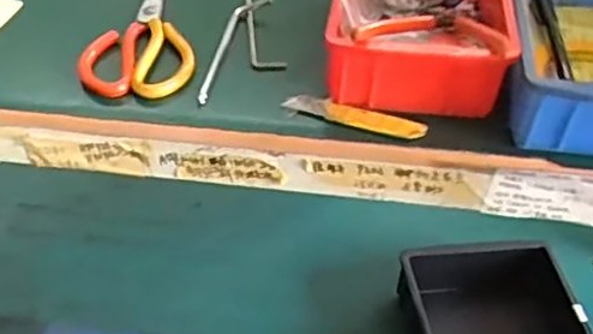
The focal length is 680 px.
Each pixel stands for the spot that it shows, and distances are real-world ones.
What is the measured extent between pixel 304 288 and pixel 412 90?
1.446 feet

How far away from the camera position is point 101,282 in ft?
3.050

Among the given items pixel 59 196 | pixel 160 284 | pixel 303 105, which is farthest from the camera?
pixel 59 196

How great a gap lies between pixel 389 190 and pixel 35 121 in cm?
27.8

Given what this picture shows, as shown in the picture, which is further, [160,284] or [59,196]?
[59,196]

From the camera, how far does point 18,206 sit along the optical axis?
41.99 inches

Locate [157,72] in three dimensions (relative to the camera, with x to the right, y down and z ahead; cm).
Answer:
(-11.9, -7.9, 58.9)

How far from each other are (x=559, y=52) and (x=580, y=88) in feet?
0.276

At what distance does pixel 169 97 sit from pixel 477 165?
0.236 metres

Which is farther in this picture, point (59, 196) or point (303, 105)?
point (59, 196)

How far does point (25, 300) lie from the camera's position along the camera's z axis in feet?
3.028

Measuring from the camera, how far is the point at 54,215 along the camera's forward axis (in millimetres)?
1034

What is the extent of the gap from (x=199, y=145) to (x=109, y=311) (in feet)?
1.607

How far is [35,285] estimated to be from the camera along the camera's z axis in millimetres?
934

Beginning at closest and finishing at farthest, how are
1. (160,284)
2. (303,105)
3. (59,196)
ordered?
(303,105), (160,284), (59,196)

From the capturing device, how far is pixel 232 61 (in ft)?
1.874

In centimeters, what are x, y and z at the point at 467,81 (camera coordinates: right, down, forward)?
(11.6, -5.7, 49.0)

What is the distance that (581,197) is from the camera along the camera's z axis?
0.516 m

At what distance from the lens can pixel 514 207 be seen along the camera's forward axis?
20.83 inches

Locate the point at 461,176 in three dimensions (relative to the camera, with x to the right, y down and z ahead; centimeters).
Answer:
(11.9, 0.8, 51.2)

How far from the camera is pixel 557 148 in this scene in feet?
1.635

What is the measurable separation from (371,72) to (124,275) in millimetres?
559
